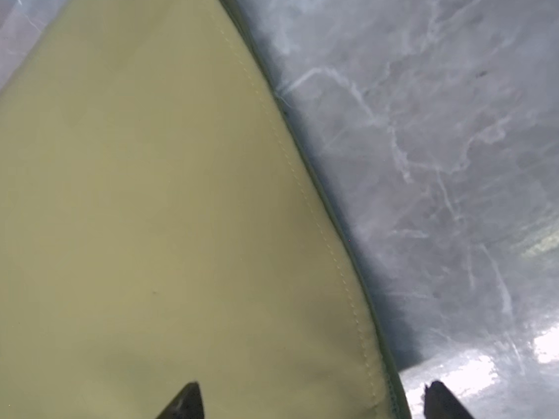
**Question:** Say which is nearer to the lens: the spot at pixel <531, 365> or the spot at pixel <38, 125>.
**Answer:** The spot at pixel <531, 365>

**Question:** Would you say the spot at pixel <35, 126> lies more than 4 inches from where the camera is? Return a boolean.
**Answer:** True

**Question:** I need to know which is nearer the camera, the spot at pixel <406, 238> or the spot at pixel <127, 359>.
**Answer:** The spot at pixel <406, 238>

